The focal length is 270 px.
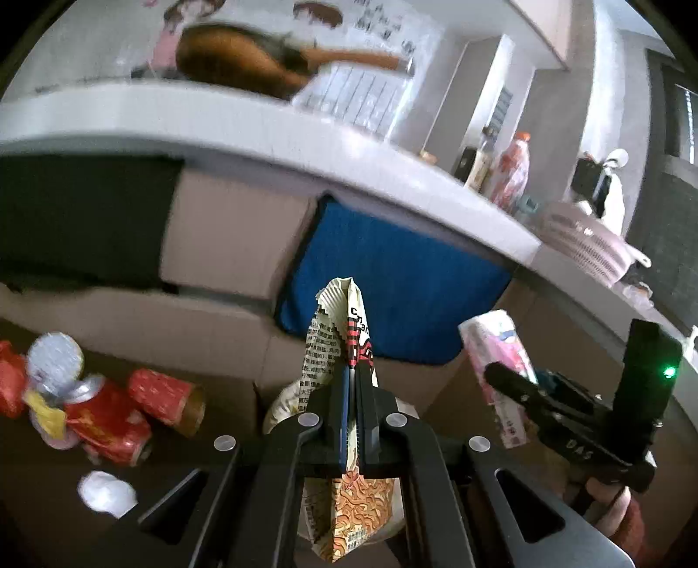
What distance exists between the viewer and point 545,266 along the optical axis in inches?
14.87

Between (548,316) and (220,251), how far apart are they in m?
0.511

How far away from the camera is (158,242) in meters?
0.221

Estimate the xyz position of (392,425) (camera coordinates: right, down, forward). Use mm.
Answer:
(13, 40, 74)

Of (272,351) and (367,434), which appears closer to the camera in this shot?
(367,434)

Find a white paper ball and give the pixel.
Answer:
[104,492]

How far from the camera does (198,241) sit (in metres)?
0.248

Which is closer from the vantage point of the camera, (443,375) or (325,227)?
(325,227)

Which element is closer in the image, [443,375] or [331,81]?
[443,375]

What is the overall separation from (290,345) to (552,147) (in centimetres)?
88.7

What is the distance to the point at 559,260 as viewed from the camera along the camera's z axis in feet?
1.151

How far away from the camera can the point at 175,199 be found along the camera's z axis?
216 millimetres

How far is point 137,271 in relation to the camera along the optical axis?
224mm

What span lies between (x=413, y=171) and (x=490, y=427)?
48.7 cm

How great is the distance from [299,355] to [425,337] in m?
0.204

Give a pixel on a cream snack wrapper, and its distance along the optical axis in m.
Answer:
[336, 332], 0.124 m

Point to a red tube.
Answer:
(109,410)

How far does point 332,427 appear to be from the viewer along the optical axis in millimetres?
76

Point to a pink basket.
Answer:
(584, 245)

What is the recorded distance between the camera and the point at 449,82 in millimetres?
690

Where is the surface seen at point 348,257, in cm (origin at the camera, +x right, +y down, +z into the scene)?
(-0.1, -4.3, 30.7)
